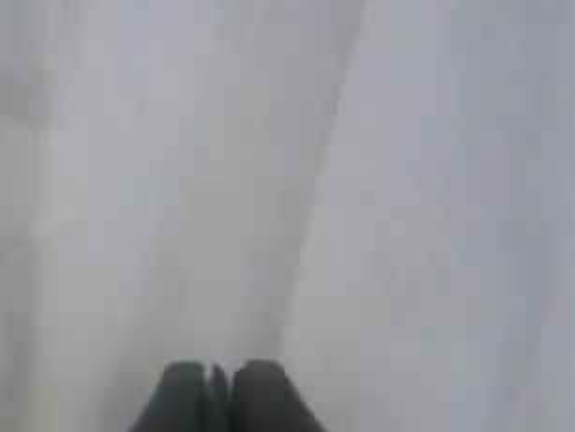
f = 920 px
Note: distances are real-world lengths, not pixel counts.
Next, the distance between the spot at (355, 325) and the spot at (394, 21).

approximately 22.0 centimetres

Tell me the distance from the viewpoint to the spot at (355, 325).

approximately 68.7 centimetres

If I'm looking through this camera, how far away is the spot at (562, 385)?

approximately 73.9 centimetres

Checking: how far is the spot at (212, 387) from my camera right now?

approximately 10.7 centimetres

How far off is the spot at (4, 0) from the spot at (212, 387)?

approximately 53.4 centimetres

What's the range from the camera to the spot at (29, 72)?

approximately 59.8 centimetres

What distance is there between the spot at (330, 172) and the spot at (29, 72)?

approximately 21.8 centimetres

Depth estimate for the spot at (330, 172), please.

approximately 66.1 centimetres

